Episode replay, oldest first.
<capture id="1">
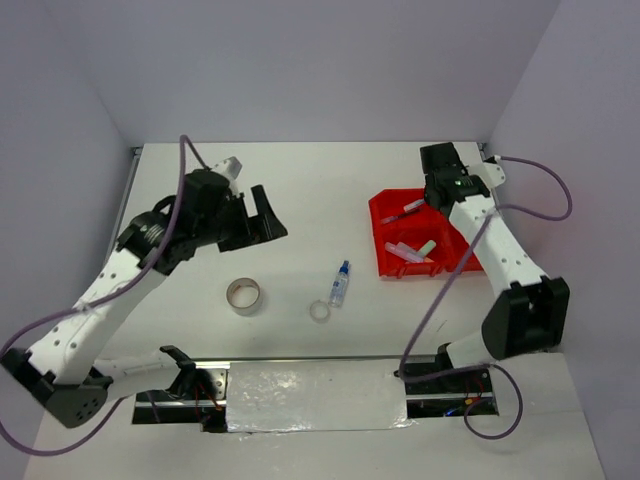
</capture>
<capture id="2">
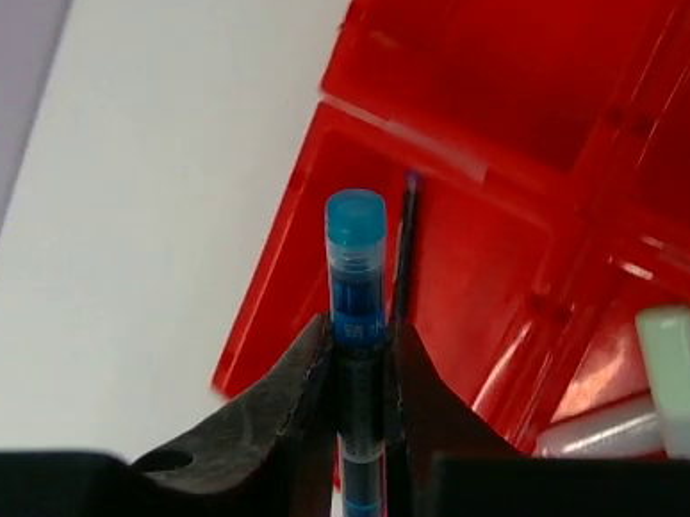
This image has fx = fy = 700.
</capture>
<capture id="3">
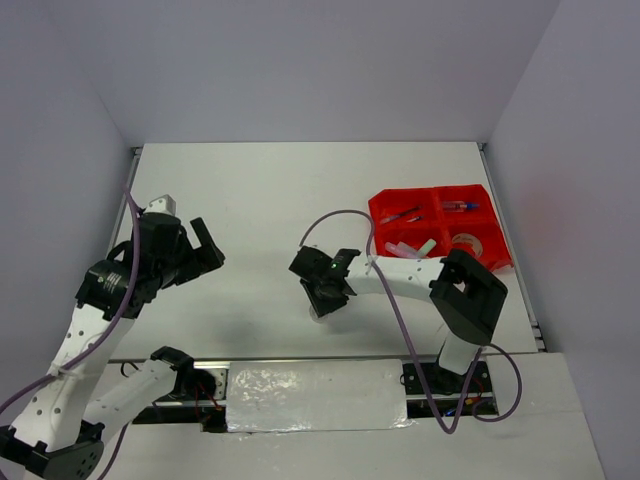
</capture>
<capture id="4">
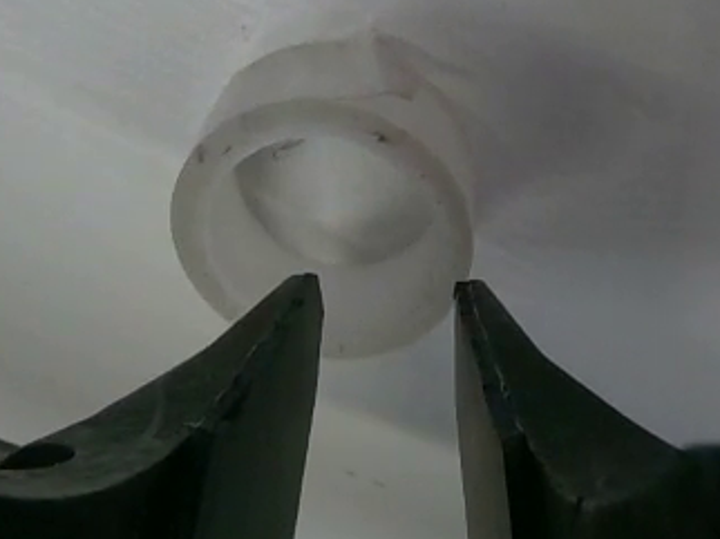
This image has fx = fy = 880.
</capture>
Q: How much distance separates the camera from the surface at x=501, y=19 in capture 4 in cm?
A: Maybe 13.2 cm.
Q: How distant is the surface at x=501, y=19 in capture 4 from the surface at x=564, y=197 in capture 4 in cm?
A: That's roughly 3.5 cm.
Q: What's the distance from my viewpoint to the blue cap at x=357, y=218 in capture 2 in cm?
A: That's 11.6 cm.
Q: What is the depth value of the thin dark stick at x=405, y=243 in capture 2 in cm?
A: That's 35.2 cm.
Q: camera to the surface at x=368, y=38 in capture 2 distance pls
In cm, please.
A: Looks like 28.5 cm.
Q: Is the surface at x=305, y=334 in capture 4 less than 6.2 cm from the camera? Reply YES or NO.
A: NO
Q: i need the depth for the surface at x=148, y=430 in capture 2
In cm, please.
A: 45.6 cm.
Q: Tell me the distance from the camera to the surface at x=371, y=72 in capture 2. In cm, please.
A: Around 29.3 cm.
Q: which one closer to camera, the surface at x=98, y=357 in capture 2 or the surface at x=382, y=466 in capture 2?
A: The surface at x=382, y=466 in capture 2, I think.
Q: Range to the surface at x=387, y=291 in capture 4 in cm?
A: Roughly 15.9 cm from the viewpoint.
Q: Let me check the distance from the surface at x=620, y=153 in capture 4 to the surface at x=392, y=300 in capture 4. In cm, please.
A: It comes to 4.7 cm.
